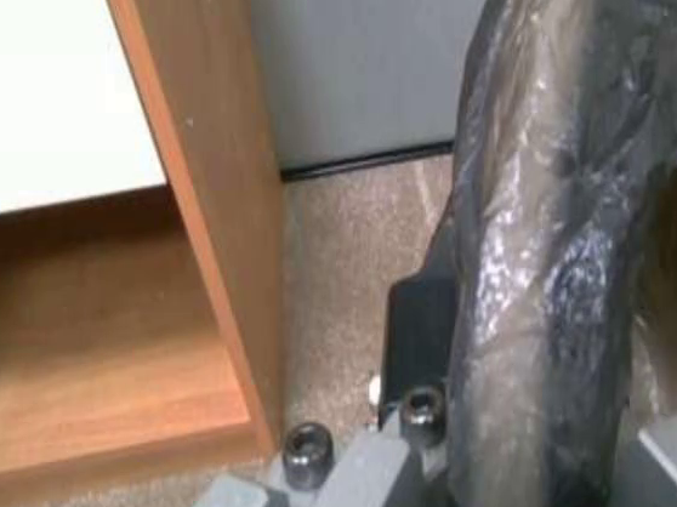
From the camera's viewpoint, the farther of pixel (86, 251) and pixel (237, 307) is pixel (86, 251).
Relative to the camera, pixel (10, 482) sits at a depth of 55.7 cm.
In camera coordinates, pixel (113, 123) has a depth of 32.4 cm.
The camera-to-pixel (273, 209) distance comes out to 66.5 cm.
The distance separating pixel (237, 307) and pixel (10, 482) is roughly 25.8 cm.
